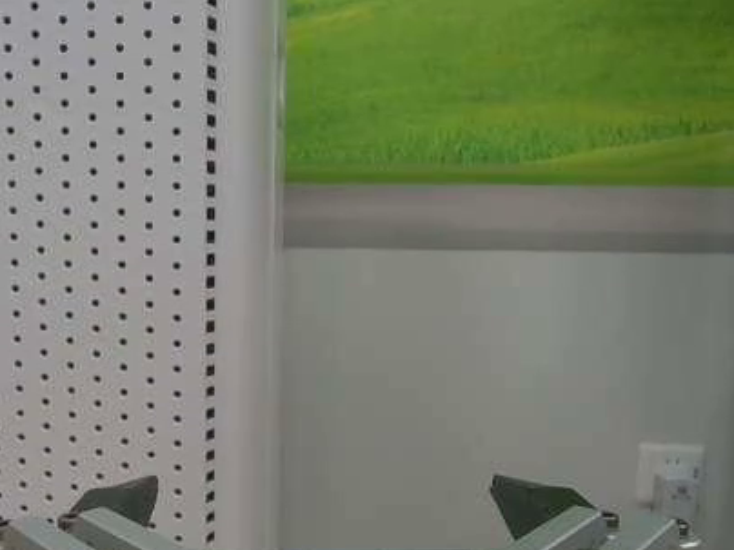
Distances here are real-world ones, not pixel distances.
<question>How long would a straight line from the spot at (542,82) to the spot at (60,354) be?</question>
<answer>28.4 in</answer>
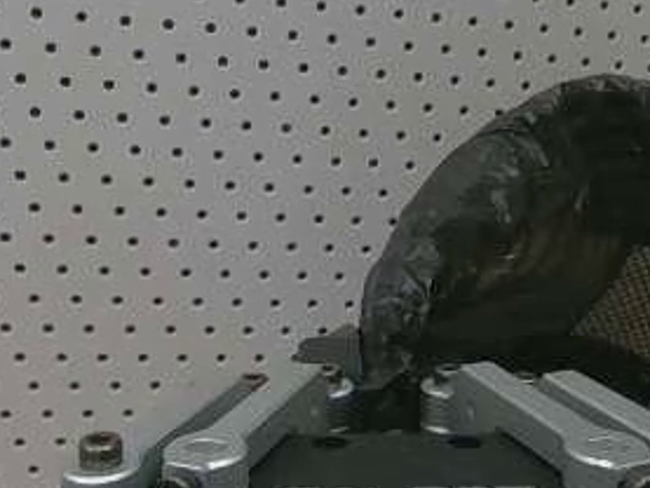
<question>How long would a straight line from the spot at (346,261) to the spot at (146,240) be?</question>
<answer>3.8 in</answer>
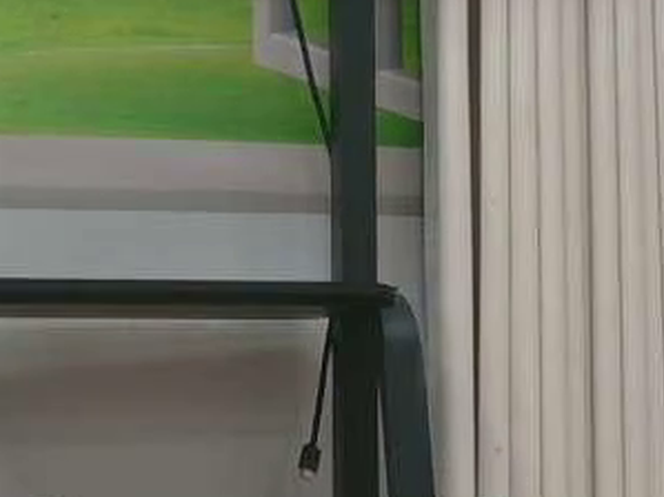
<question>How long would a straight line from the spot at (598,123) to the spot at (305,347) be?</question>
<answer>16.1 in</answer>
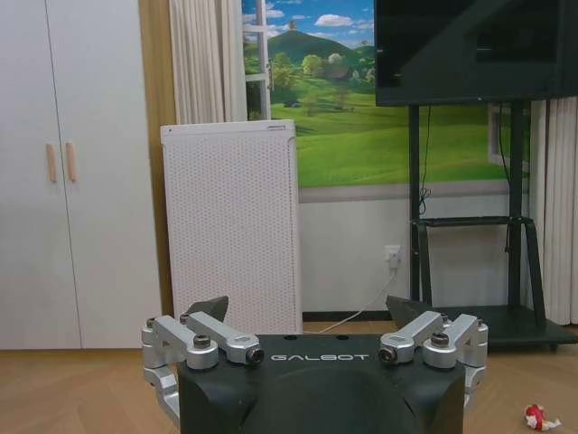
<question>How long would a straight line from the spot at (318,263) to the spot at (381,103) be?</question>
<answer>35.9 in</answer>
